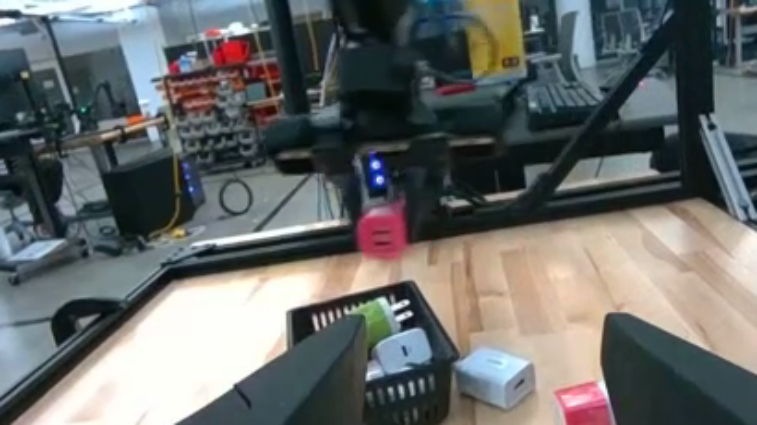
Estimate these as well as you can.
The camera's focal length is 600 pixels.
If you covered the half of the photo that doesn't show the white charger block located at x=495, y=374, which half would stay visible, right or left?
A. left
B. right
B. right
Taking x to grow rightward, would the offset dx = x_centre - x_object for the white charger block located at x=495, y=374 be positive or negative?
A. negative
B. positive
A. negative
